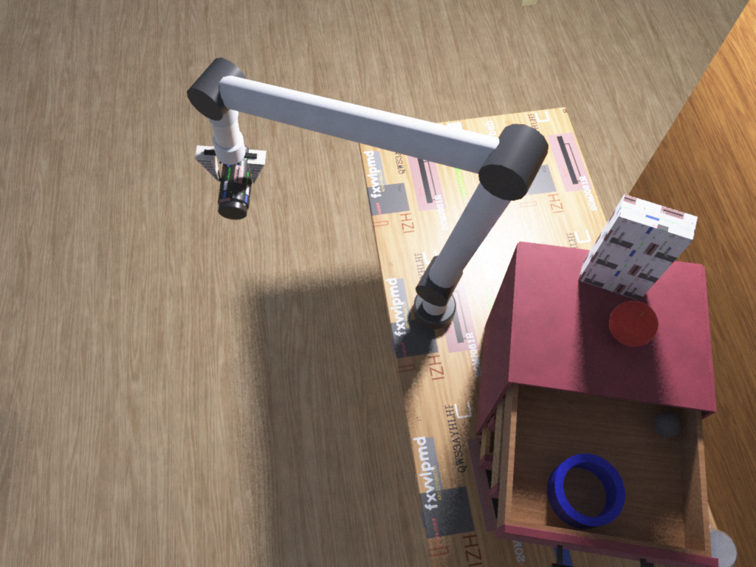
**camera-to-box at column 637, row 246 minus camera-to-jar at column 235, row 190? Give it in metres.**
-0.42 m

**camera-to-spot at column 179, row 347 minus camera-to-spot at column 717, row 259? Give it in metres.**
0.53 m

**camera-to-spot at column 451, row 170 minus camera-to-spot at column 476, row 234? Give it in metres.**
0.55 m

